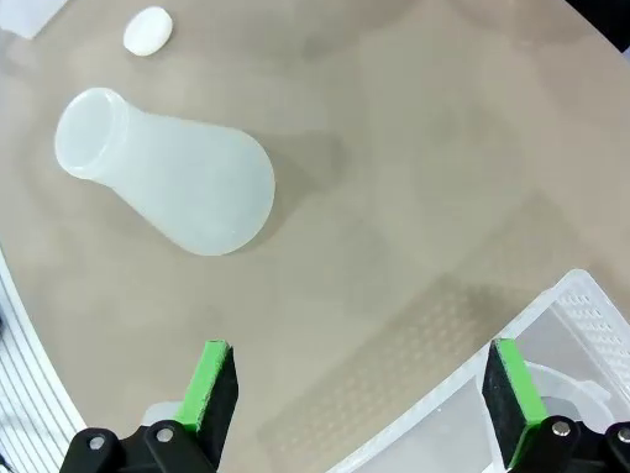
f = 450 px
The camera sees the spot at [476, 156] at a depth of 32 centimeters.
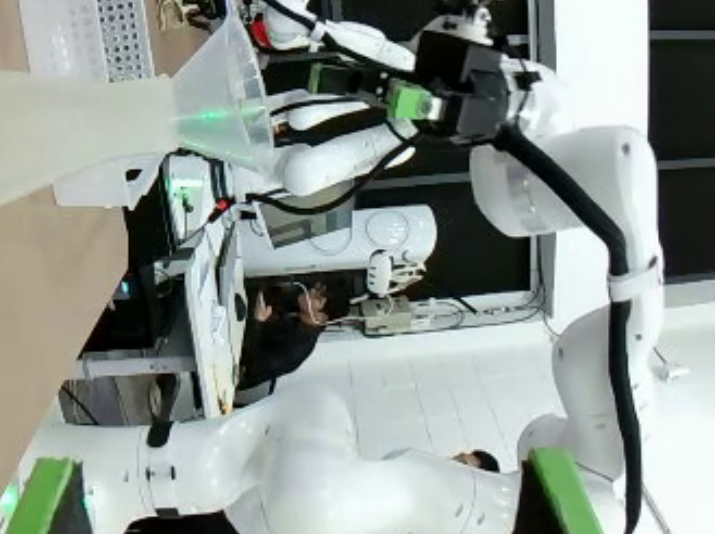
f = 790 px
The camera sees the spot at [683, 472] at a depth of 357 centimeters.
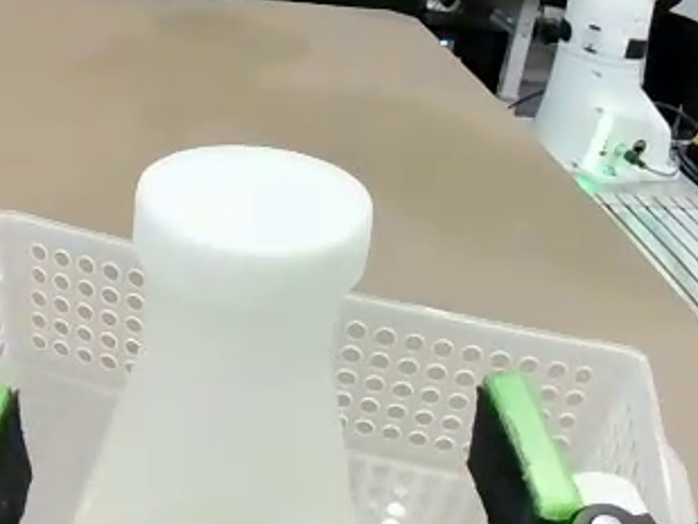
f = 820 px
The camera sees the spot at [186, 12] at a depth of 94 centimeters.
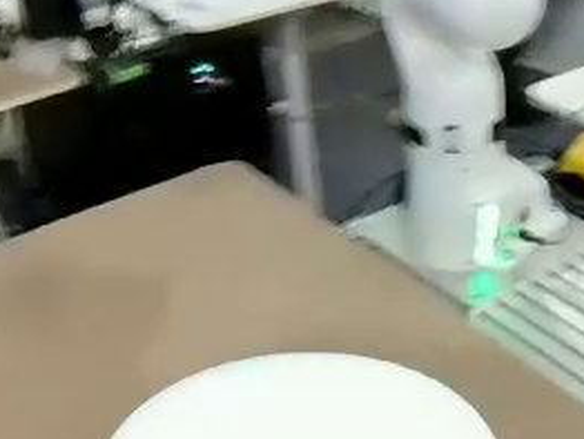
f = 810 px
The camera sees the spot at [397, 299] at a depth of 71 centimeters.
